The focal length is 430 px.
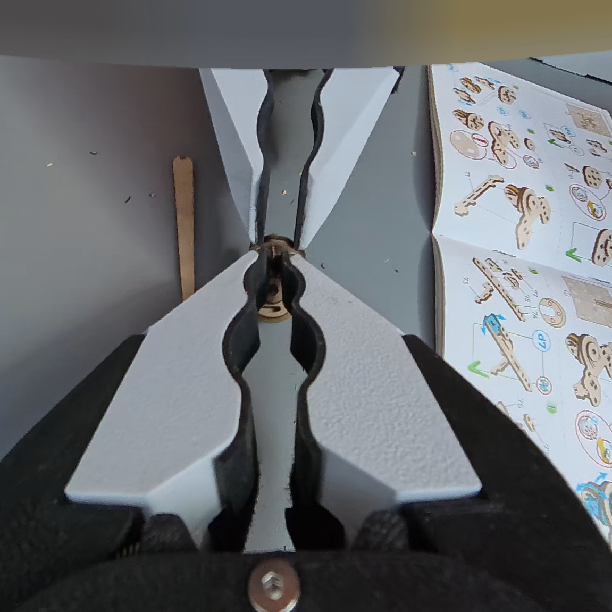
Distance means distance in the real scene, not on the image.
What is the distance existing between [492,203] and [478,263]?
3.7 centimetres

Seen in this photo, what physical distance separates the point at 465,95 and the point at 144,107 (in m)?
0.191

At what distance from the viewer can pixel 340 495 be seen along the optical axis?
0.072 meters

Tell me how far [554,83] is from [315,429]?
1.135 ft

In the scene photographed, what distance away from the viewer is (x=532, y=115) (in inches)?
10.96

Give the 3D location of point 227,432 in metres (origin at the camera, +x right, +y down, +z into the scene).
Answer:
(-0.014, 0.021, 0.074)

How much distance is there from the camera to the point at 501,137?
25.3 centimetres

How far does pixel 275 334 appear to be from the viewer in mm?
172

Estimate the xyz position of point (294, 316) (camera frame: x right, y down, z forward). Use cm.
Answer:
(-0.3, 0.2, 10.4)

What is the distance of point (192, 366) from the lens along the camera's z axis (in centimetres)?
8.6

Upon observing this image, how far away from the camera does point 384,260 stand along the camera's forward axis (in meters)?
0.203

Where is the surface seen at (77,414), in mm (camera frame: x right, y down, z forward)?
(-41, 19, 75)

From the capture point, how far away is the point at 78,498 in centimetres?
6.3

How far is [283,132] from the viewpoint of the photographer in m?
0.215

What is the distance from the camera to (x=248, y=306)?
0.104m

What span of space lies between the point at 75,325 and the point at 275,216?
0.095 m

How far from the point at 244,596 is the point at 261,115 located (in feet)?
0.430
